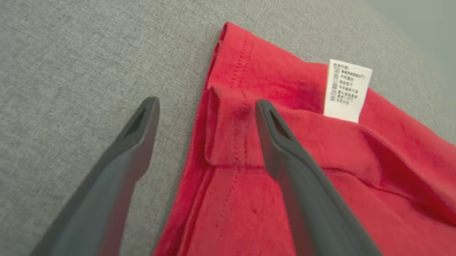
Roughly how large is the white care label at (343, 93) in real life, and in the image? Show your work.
True size ≈ 3.0 cm
Edge pixels: (337, 118), (351, 63)
Apparent size = √((351 - 337)² + (118 - 63)²) = 57 px
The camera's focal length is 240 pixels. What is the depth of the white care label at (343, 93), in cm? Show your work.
Distance = focal length · true size / apparent size = 240 · 3.0 / 57 = 12.6 cm
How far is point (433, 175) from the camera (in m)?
0.171
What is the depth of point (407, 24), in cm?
67.4
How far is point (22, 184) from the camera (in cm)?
8.8
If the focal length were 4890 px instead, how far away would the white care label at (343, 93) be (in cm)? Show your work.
Distance = focal length · true size / apparent size = 4890 · 3.0 / 57 = 257.4 cm
